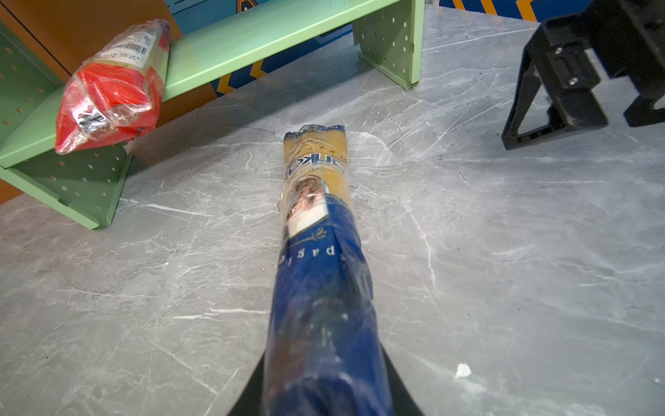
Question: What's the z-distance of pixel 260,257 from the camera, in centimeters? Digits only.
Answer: 25

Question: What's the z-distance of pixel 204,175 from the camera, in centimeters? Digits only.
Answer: 36

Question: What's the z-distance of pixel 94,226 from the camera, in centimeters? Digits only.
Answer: 32

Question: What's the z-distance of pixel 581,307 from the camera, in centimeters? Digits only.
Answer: 16

